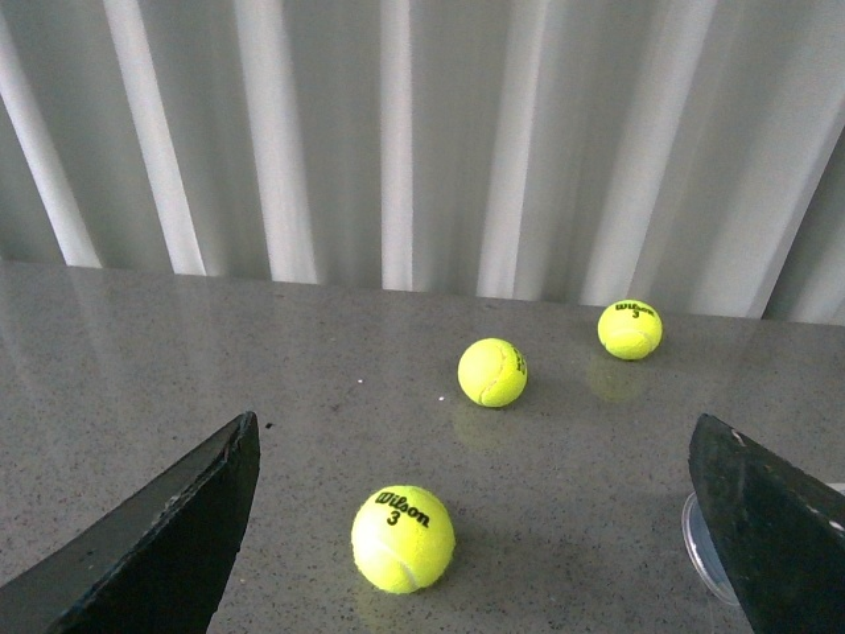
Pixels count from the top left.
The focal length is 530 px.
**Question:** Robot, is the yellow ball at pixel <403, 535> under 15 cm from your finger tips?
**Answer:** No

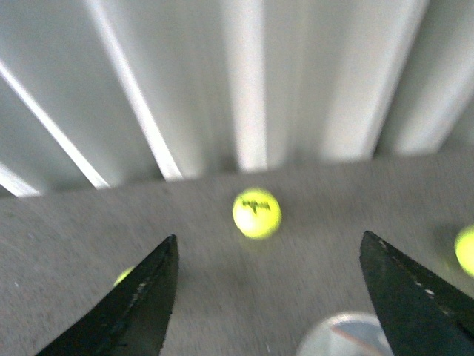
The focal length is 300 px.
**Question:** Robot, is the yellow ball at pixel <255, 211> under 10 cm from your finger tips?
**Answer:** No

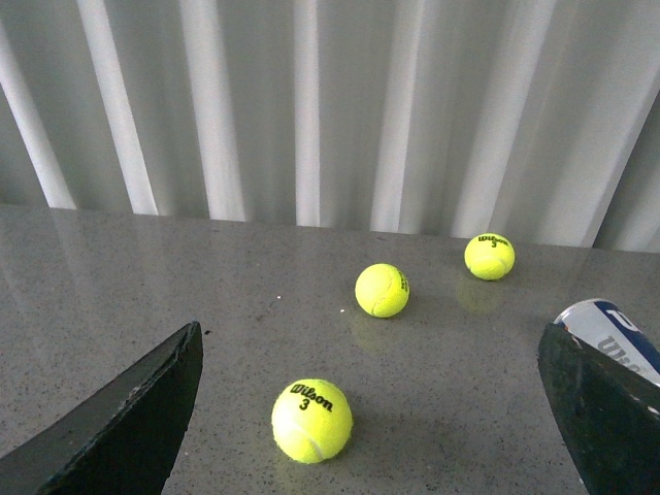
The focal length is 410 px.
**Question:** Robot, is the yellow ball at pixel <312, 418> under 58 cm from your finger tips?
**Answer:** Yes

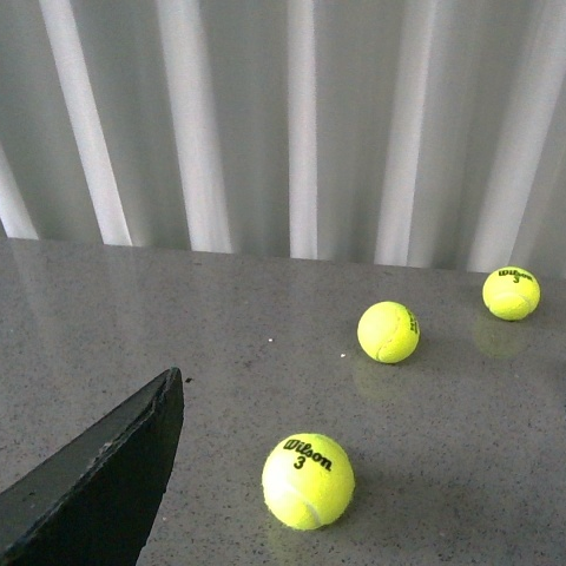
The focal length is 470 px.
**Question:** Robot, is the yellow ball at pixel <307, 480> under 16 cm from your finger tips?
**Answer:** No

